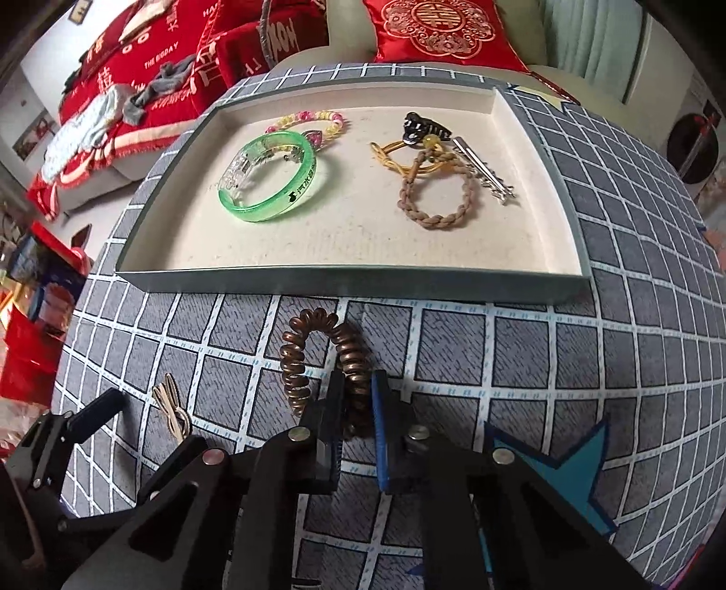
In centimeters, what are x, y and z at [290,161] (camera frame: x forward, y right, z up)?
(19.4, -5.1, 11.7)

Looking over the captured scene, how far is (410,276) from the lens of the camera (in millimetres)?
118

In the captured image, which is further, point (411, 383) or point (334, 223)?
point (334, 223)

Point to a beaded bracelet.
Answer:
(305, 116)

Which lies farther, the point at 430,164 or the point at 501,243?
the point at 430,164

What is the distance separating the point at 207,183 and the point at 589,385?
318 millimetres

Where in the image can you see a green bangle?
[272,182]

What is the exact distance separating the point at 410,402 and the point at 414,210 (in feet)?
0.349

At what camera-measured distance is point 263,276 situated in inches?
5.11

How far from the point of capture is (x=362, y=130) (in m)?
0.200

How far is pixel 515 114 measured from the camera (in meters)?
0.155

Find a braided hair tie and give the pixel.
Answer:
[436, 195]

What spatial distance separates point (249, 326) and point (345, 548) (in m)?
0.131

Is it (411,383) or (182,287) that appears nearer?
(411,383)

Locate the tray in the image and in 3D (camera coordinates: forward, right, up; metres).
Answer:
(354, 284), at (0.130, 0.000, 0.012)

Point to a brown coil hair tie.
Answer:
[313, 359]

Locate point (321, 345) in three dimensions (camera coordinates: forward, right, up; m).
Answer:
(0.140, -0.017, -0.018)

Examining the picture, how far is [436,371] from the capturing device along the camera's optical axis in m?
0.129

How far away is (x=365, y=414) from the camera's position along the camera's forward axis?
0.383ft

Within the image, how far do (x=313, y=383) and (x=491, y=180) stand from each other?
0.170m

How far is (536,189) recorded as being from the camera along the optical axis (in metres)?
0.147

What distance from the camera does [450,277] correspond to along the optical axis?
114mm

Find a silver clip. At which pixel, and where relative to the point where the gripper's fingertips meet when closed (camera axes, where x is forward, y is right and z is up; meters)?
[486,170], offset (0.031, 0.089, 0.132)
